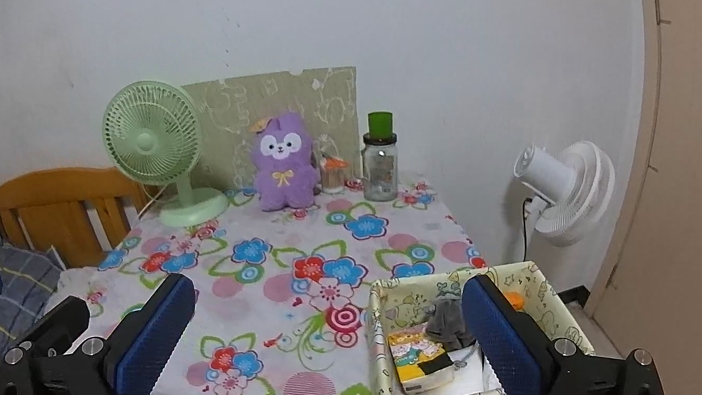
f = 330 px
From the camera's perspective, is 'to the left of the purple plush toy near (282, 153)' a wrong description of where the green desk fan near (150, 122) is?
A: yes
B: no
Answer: B: no
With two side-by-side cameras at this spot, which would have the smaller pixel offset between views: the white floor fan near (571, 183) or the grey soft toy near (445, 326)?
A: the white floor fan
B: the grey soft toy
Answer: A: the white floor fan
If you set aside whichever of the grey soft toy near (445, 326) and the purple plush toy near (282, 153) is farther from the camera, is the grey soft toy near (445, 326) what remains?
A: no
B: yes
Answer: B: yes
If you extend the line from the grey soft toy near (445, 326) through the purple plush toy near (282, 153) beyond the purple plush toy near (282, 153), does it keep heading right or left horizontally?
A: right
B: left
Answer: B: left
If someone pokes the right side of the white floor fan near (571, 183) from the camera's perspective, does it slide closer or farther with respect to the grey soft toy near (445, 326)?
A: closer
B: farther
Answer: A: closer
